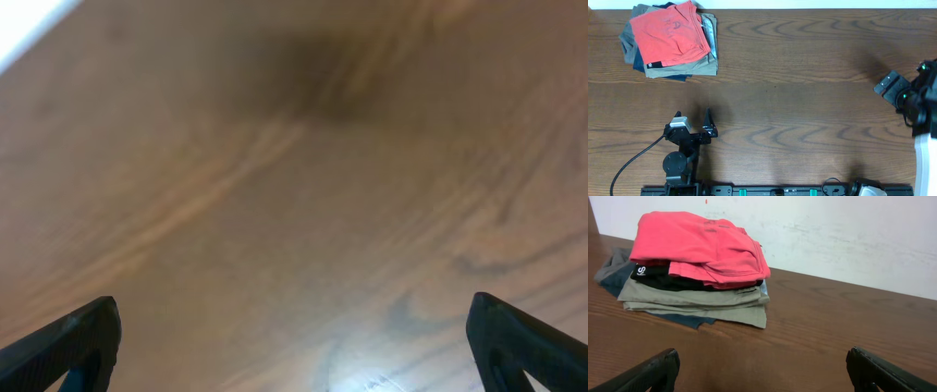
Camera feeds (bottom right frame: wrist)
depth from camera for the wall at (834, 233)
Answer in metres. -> 0.540 m from the camera.
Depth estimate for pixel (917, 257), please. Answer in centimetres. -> I'd say 56.8 cm.
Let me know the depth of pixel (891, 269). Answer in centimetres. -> Roughly 59.3 cm from the viewpoint.
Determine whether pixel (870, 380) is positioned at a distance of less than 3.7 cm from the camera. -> No
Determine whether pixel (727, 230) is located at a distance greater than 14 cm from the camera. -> Yes
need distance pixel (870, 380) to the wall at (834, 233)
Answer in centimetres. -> Estimated: 54.0 cm.
